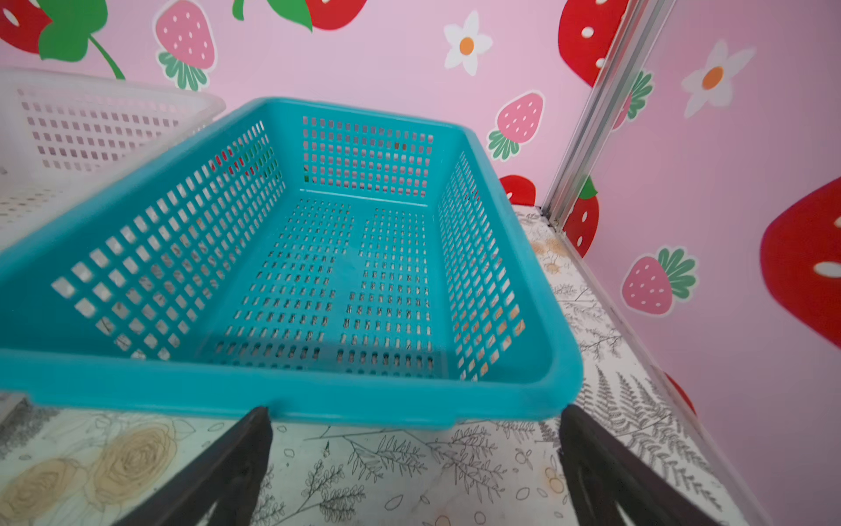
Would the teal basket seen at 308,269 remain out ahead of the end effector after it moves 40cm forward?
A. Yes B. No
B
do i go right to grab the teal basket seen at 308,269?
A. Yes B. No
B
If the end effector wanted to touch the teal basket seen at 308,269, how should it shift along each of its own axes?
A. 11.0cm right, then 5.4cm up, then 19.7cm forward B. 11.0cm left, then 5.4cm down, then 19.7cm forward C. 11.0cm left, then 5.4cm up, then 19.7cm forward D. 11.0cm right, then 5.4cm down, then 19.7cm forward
B
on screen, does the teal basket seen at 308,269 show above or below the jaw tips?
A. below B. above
B
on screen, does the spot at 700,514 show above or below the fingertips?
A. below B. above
A
